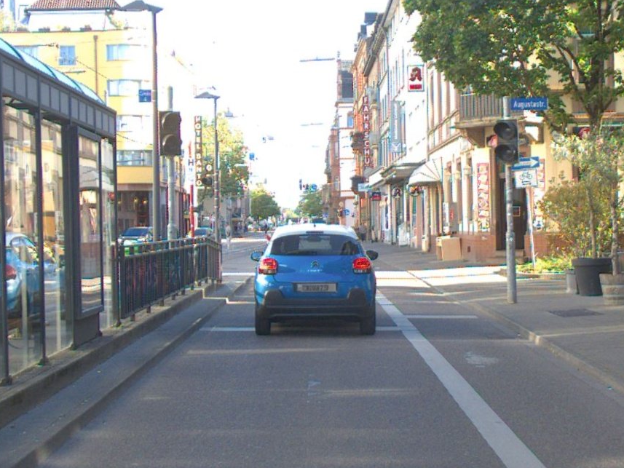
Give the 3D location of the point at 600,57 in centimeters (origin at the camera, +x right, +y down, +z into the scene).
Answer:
(729, -424, 2952)

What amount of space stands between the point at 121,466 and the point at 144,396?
317 centimetres

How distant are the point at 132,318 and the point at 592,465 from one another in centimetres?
898

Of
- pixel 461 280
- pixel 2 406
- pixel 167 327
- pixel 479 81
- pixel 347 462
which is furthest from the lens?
pixel 479 81

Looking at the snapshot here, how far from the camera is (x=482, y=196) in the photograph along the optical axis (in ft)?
122

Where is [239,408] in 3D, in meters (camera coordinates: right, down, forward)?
(-0.60, 1.37, 9.75)

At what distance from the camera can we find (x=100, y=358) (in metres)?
11.9

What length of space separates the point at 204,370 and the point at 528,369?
335cm

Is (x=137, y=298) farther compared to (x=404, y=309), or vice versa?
(x=404, y=309)

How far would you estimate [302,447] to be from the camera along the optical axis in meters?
8.10

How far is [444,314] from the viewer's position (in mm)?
19380

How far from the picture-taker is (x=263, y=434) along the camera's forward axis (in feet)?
28.4

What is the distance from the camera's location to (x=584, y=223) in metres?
23.3

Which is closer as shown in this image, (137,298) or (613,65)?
(137,298)

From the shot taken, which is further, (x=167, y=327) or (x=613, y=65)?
(x=613, y=65)

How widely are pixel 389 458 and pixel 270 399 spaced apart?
2770mm

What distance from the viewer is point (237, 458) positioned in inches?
303

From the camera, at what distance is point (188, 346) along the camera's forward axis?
14529 millimetres

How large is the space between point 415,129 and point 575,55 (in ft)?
84.1

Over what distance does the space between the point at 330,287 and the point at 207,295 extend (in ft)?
24.4

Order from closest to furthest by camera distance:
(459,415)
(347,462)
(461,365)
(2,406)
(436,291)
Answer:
(347,462) → (2,406) → (459,415) → (461,365) → (436,291)

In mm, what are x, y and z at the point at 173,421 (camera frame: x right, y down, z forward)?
(-1072, 1390, 9153)

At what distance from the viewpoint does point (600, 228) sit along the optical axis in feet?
78.3
